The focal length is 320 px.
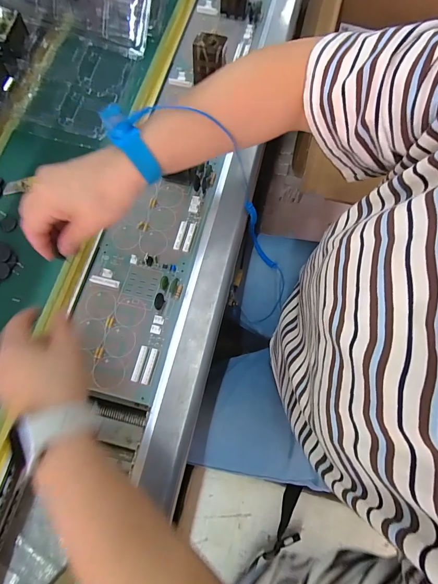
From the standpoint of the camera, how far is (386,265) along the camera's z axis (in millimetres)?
231

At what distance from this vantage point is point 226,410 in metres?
0.488

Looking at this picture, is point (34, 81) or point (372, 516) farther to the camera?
point (34, 81)

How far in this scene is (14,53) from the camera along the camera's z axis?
435mm

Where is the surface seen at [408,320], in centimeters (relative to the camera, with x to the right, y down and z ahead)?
(12.6, 1.9, 21.1)

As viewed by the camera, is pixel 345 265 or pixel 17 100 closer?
pixel 345 265

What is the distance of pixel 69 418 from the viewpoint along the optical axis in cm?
23.1

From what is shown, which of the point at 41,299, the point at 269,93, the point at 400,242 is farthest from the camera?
the point at 41,299

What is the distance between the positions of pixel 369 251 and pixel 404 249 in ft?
0.083

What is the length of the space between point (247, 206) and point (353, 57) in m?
0.181

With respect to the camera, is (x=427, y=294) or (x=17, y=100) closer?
(x=427, y=294)

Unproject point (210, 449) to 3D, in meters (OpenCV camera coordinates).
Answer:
(-0.013, 0.240, 0.485)

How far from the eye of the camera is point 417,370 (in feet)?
0.637

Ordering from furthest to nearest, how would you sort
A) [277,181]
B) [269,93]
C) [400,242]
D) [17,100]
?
[277,181] → [17,100] → [269,93] → [400,242]

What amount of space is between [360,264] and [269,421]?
0.312 metres

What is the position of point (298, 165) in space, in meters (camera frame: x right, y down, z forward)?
(0.164, -0.262, 0.656)

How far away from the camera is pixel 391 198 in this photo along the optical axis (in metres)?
0.264

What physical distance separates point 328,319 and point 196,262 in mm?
187

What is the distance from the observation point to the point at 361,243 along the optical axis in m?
0.254

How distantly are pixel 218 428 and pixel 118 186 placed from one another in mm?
380

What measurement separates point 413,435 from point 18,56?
0.621 m

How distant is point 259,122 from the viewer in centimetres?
32.3

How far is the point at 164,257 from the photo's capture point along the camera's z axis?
398mm
